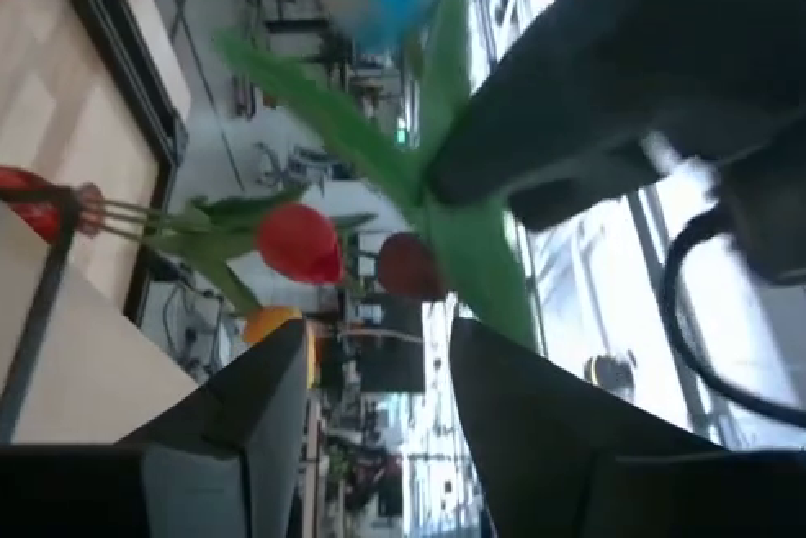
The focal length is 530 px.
Am I supposed to move up or down in my camera frame to point at the leaf located at (322, 107)? Reply in plain English.

Should be up.

Operator check: the leaf located at (322, 107) left or right of TCP? Reply in plain English.

The leaf located at (322, 107)? left.

Estimate how much forward motion is left before the fingertips come level with the leaf located at (322, 107). Measure in mm. Reply in plain English.

33 millimetres in the pointing direction.

